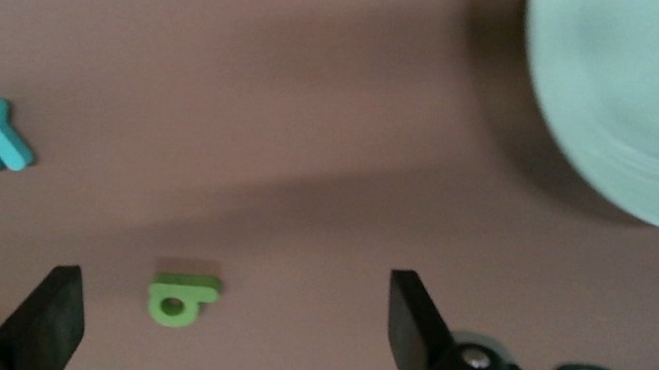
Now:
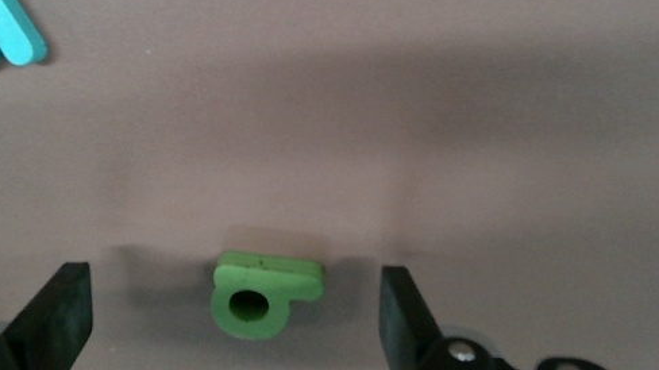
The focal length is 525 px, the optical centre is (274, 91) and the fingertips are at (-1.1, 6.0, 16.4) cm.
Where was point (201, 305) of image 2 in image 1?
[144, 306]
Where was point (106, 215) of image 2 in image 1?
[81, 254]
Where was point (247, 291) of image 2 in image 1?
[171, 297]
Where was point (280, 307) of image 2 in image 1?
[192, 306]
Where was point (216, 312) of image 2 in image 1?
[152, 311]
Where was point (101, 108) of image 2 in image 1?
[71, 190]
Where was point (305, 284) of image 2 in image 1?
[207, 292]
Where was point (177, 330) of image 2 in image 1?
[130, 322]
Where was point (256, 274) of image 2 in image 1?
[176, 287]
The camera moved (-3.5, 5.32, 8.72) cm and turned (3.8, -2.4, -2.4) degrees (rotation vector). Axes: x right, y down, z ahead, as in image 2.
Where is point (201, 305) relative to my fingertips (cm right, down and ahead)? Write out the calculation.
Same point in image 1: (144, 306)
Lens distortion: small
Without the rotation = (144, 306) rotated by (-3.8, 2.4, 2.4) degrees = (154, 340)
Shift in x = 154 − 201 = -47 px
Pixels from centre = 154 − 274 = -120 px
Depth = (focal length × move right − pixels from centre × move ahead) / shift = (525 × (-3.5) − (-120) × 8.72) / (-47) = (-1837.5 − (-1046.4)) / (-47) = -791.1 / (-47) = 16.8 cm
Right of the camera = (x − centre x) × depth / focal length = (201 − 274) × 16.8 / 525 = -2.3 cm
Down from the camera = (y − centre y) × depth / focal length = (305 − 91) × 16.8 / 525 = 6.8 cm
From the fingertips = (right, down, depth) − fingertips = (-2.3, 6.8, 16.8) − (-1.1, 6.0, 16.4) = (-1.2, 0.8, 0.4) cm
If I closed now, would that point be between the fingertips? yes
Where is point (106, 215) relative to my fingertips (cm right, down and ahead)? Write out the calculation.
Same point in image 1: (81, 254)
Lens distortion: small
Without the rotation = (81, 254) rotated by (-3.8, 2.4, 2.4) degrees = (94, 282)
Shift in y = 282 − 215 = 67 px
Pixels from centre = 282 − 91 = 191 px
Depth = (focal length × move down − pixels from centre × move ahead) / shift = (525 × 5.32 − 191 × 8.72) / 67 = (2793 − 1665.52) / 67 = 1127.48 / 67 = 16.8 cm
Right of the camera = (x − centre x) × depth / focal length = (106 − 274) × 16.8 / 525 = -5.4 cm
Down from the camera = (y − centre y) × depth / focal length = (215 − 91) × 16.8 / 525 = 4.0 cm
From the fingertips = (right, down, depth) − fingertips = (-5.4, 4.0, 16.8) − (-1.1, 6.0, 16.4) = (-4.3, -2.0, 0.4) cm
If I closed now, would that point be between the fingertips? no
